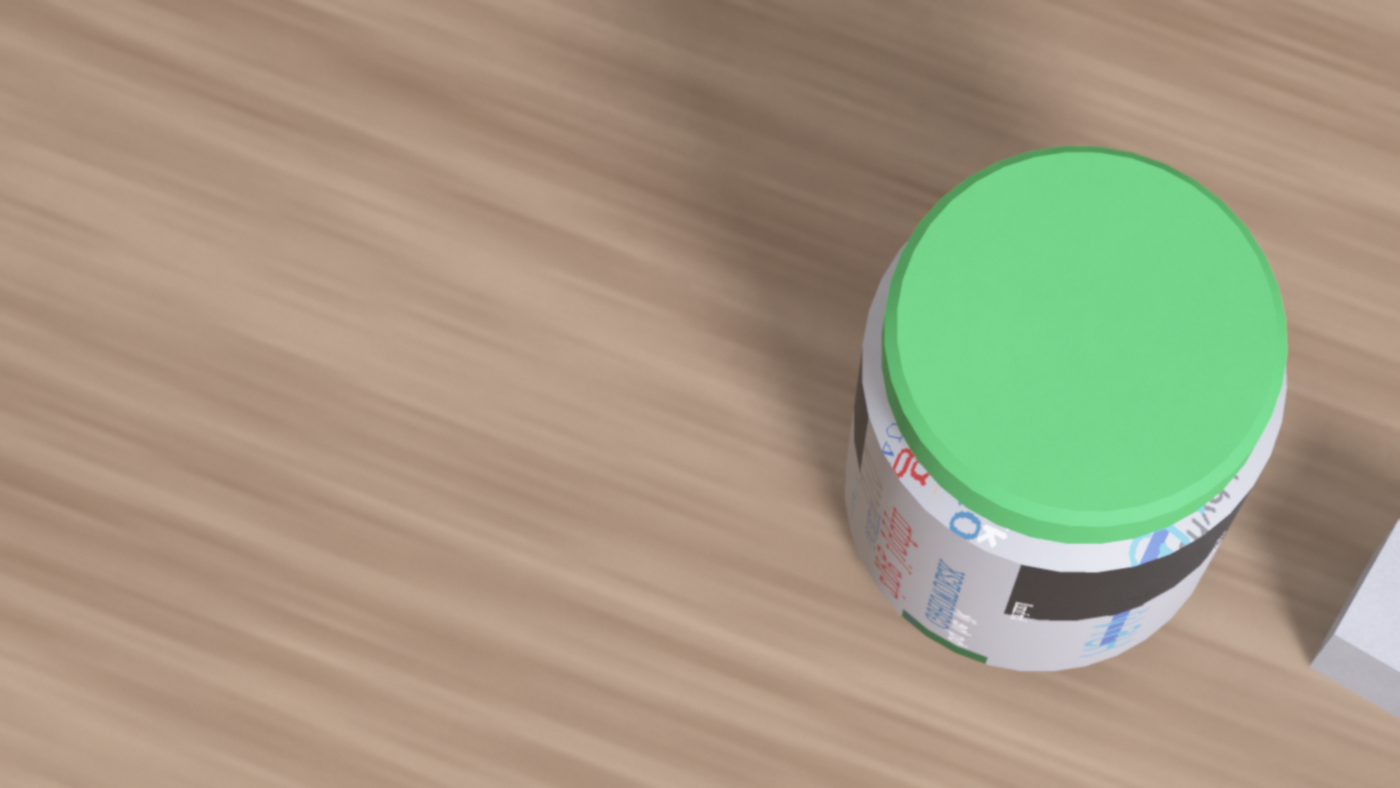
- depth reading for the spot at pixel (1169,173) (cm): 54.7
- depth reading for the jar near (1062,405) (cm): 53.4
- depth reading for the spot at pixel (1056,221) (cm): 54.4
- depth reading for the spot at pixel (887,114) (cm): 65.8
